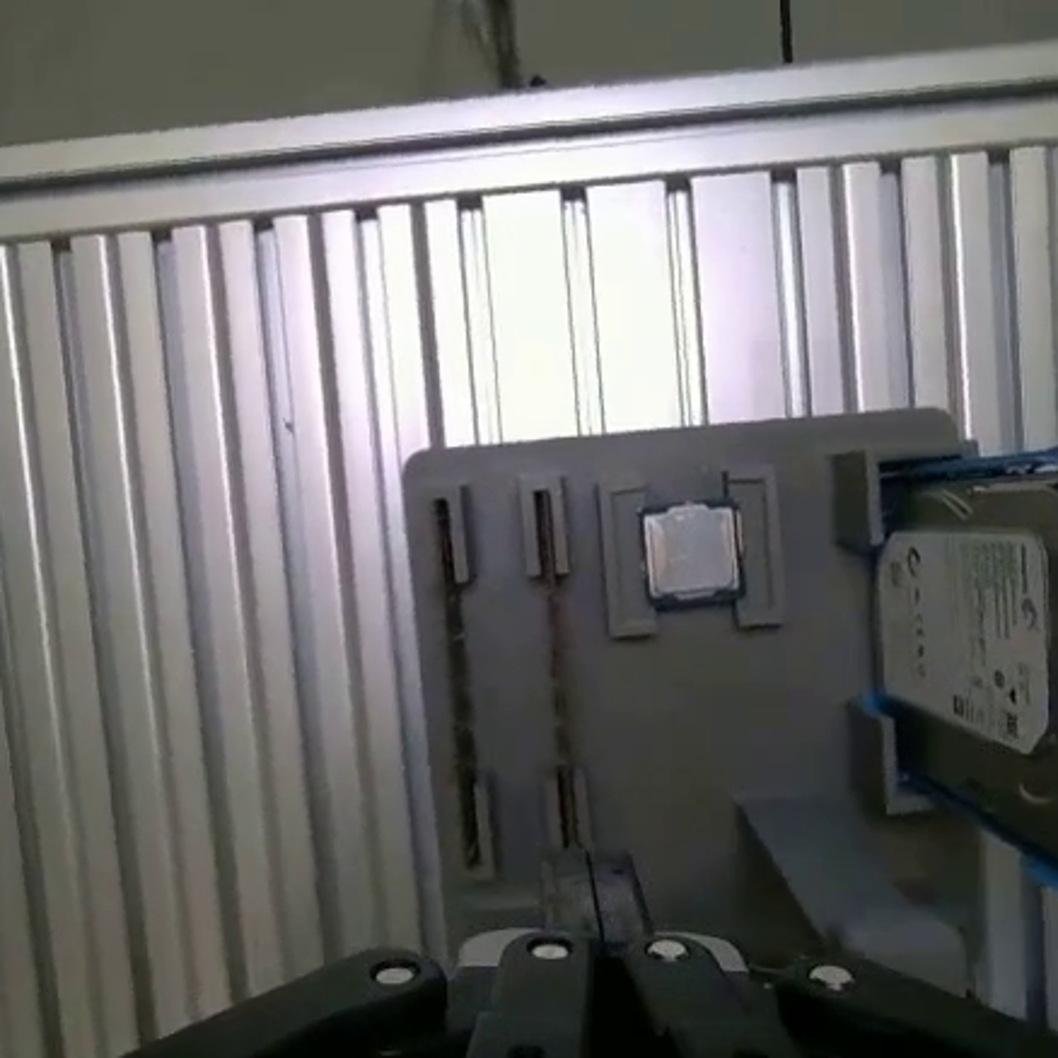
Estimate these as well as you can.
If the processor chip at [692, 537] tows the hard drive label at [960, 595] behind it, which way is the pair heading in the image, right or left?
left
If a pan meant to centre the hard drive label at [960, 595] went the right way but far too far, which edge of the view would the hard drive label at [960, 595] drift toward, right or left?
left
